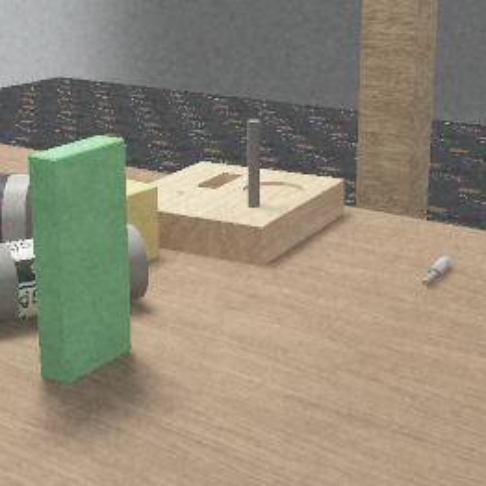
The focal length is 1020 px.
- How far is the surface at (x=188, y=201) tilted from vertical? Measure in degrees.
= 90
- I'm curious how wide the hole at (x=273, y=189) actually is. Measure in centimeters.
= 4.6
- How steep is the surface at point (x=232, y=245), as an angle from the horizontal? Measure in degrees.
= 90
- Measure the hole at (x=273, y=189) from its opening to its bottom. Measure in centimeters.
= 0.3
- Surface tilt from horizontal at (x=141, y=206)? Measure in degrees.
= 90
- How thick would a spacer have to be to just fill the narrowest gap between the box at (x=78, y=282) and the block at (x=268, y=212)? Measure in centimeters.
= 15.3
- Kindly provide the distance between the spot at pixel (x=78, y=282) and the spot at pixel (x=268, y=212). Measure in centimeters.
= 22.7
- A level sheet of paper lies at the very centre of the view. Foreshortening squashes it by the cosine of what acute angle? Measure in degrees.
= 72
